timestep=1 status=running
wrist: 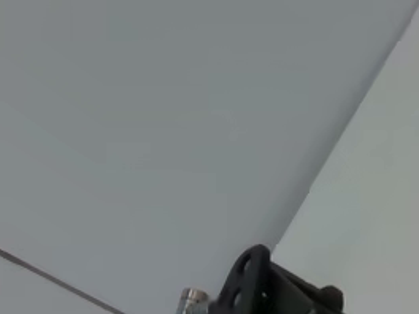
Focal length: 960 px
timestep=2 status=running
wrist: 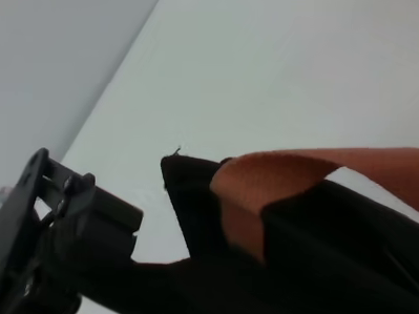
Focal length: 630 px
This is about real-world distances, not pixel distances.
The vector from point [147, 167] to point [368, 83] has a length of 0.249m.
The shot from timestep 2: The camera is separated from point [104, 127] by 0.753m.
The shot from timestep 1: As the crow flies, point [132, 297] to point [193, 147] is 0.128m.
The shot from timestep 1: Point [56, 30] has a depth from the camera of 0.708m.
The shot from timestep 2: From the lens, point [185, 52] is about 0.710m away.
